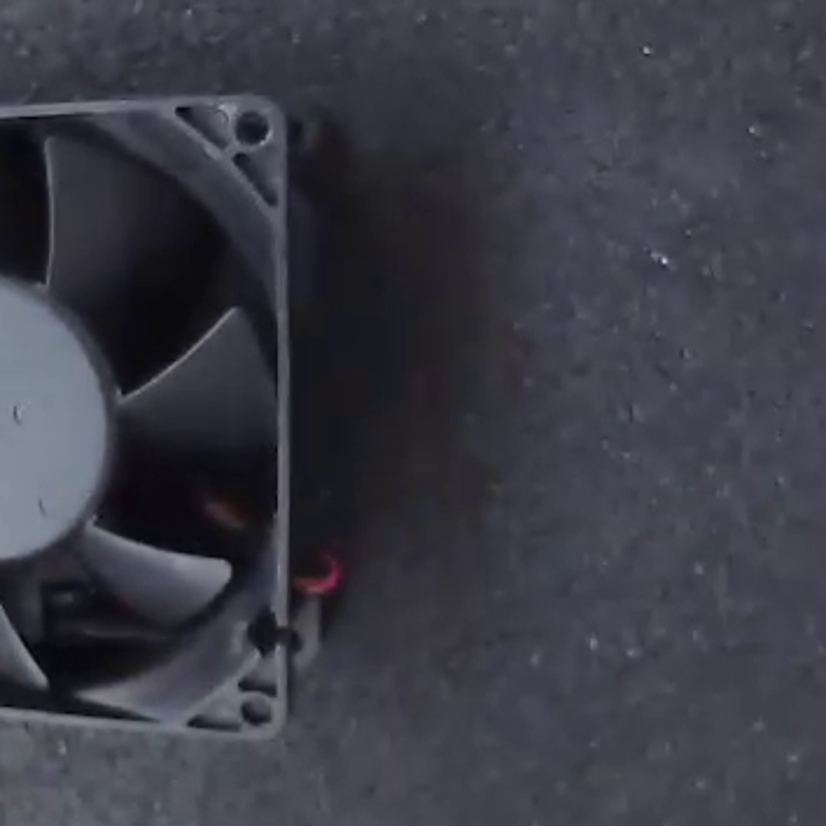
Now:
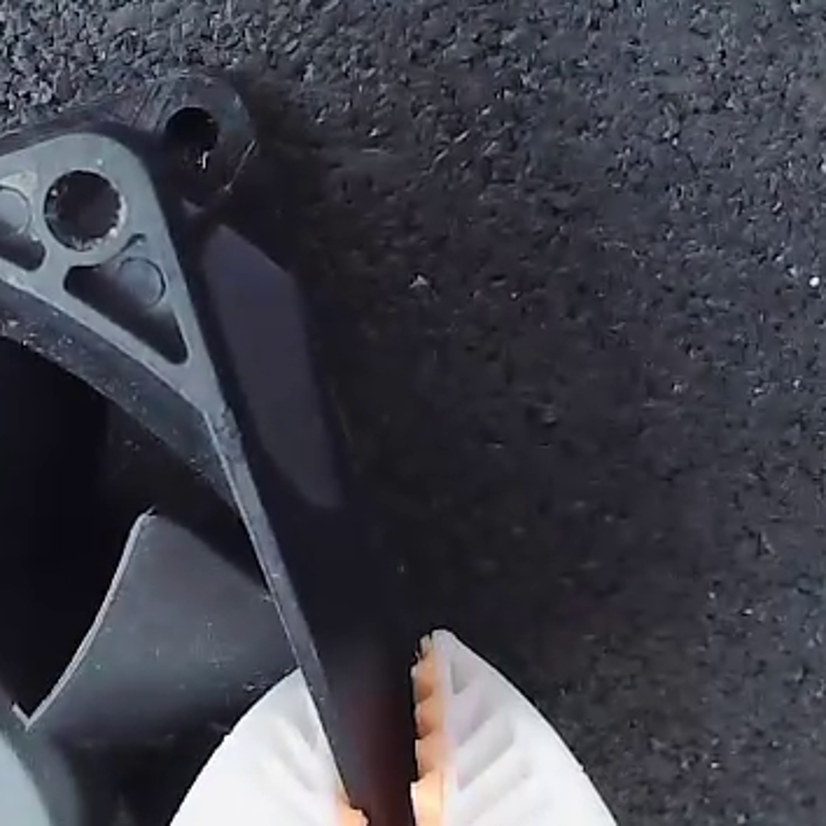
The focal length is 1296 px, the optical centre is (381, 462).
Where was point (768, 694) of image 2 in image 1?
[635, 513]
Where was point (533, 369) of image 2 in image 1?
[509, 301]
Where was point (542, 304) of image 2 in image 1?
[517, 265]
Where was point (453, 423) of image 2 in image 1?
[463, 329]
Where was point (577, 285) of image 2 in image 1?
[536, 256]
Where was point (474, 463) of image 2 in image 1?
[473, 352]
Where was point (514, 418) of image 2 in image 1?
[497, 328]
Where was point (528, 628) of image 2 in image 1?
[495, 458]
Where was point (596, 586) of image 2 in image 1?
[535, 433]
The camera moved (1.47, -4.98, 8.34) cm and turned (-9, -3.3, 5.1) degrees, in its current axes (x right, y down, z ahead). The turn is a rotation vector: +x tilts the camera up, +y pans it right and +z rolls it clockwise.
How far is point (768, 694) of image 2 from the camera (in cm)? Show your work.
In image 1: (635, 513)
Lens distortion: too large to triangulate
Depth by eye: about 11.6 cm
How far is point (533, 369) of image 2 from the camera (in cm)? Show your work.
In image 1: (509, 301)
Lens distortion: small
Without the rotation = (509, 301) rotated by (9, 3.3, -5.1) degrees = (566, 72)
Parallax in y = 72 - 369 = -297 px
Pixels from centre = 72 - 462 = -390 px
Depth = (focal length * move down - pixels from centre * move ahead) / parallax = (1296 * (-4.98) - (-390) * 8.34) / (-297) = (-6454.08 - (-3252.6)) / (-297) = -3201.48 / (-297) = 10.8 cm
